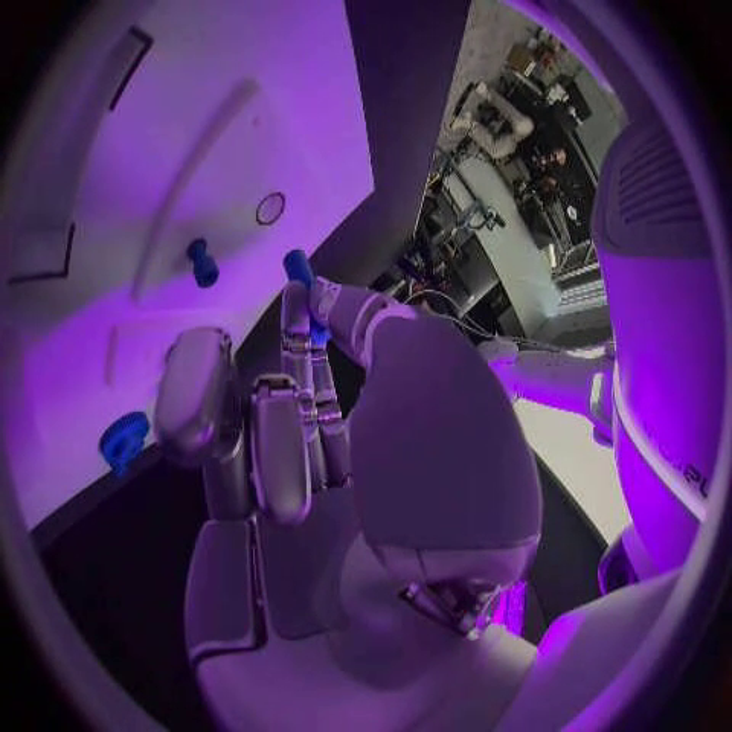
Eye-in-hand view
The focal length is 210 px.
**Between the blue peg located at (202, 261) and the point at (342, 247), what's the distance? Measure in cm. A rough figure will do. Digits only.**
21

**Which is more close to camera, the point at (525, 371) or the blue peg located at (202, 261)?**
blue peg located at (202, 261)

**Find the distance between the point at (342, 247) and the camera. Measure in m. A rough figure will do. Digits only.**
0.26

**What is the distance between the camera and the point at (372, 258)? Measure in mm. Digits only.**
416

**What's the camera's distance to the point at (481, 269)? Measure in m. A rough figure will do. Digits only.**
1.26

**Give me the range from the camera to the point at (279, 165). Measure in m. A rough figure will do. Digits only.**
0.09

